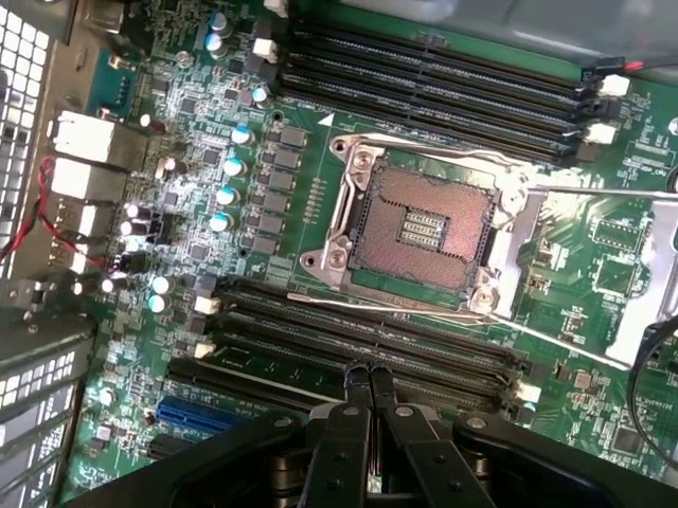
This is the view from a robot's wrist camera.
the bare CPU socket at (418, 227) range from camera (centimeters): 19.4
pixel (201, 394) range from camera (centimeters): 20.7
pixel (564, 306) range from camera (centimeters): 19.3
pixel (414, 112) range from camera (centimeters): 18.8
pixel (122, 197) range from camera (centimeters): 20.2
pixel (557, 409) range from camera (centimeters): 19.6
